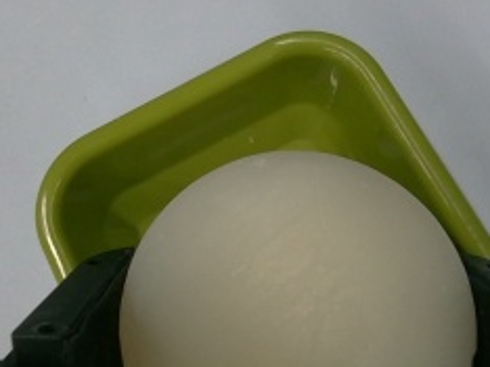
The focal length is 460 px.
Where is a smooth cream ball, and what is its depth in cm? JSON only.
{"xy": [296, 315], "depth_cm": 6.9}
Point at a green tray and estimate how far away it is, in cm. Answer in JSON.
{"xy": [300, 95], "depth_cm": 12.4}
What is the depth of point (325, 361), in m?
0.068
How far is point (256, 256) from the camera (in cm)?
7.2
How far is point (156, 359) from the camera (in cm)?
7.4
